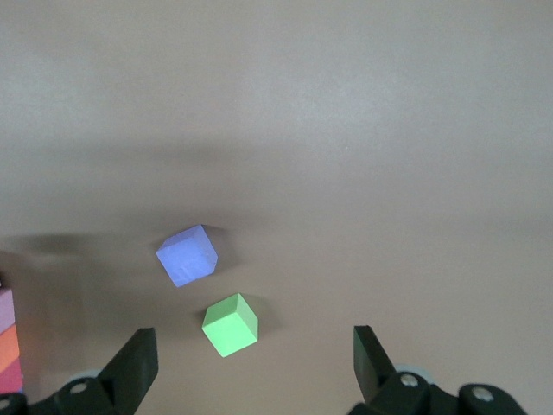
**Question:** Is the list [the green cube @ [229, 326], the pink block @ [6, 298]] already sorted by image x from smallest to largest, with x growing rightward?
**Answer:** No.

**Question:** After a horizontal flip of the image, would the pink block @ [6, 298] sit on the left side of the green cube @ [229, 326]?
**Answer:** No.

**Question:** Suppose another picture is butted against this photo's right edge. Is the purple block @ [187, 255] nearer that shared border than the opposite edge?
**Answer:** No.

